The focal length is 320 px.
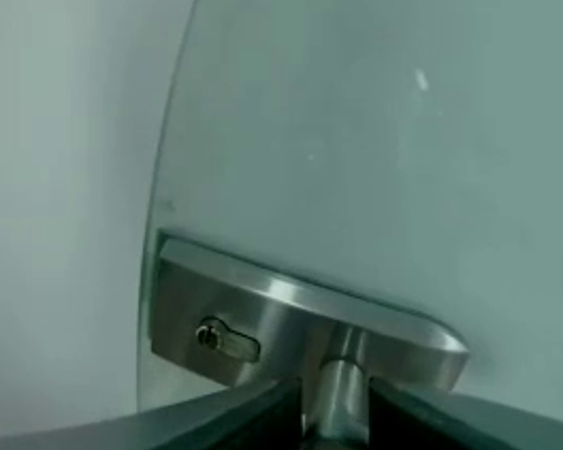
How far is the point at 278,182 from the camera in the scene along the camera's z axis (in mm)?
167

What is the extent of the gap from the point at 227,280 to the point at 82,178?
129 millimetres

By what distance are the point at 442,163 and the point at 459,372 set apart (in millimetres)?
110

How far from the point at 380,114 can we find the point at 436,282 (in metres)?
0.093

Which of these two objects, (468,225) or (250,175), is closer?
(468,225)

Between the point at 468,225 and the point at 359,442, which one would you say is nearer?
the point at 359,442

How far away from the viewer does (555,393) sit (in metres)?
0.153

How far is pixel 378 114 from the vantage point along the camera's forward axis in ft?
0.476

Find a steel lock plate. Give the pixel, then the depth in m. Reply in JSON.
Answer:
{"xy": [295, 314], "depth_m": 0.150}

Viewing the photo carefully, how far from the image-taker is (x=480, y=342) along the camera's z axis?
0.518ft

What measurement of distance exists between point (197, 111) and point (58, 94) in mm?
112

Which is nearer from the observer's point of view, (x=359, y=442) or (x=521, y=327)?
(x=359, y=442)

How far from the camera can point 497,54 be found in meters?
0.121

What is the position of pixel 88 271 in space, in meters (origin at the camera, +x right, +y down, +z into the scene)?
(-0.138, 0.033, 0.219)

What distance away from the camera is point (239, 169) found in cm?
17.1

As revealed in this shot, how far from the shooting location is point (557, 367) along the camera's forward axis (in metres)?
0.148

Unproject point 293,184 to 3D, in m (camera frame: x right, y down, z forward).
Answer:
(0.006, -0.021, 0.165)

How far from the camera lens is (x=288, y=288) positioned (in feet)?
0.502
